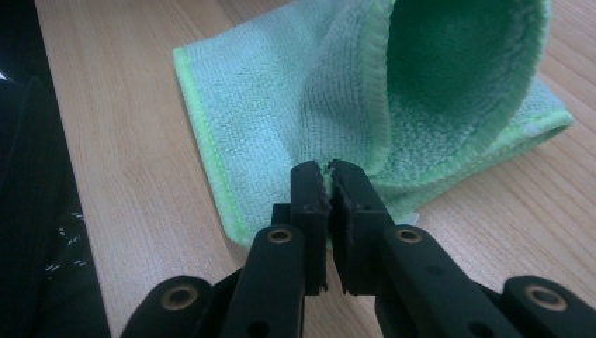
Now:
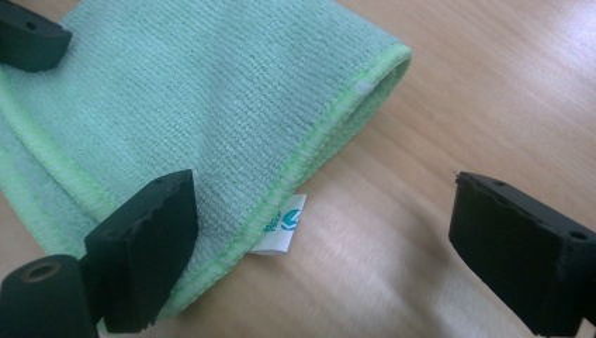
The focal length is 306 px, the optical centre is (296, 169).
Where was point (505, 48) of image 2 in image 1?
out of view
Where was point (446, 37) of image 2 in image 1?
out of view
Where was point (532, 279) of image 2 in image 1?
on the gripper
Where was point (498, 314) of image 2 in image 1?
out of view
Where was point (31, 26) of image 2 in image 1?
moved
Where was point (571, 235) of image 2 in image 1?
on the gripper
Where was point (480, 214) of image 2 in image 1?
on the gripper
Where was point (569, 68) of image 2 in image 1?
out of view
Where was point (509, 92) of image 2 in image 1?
out of view
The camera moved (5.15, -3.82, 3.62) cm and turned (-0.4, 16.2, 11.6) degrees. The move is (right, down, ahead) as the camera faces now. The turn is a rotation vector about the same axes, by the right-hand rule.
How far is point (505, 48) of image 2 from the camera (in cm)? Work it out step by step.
Same point in image 1: out of view, so can't triangulate
Depth by eye ≈ 14.7 cm
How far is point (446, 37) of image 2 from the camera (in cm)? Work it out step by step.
Same point in image 1: out of view, so can't triangulate
Depth by eye ≈ 14.9 cm
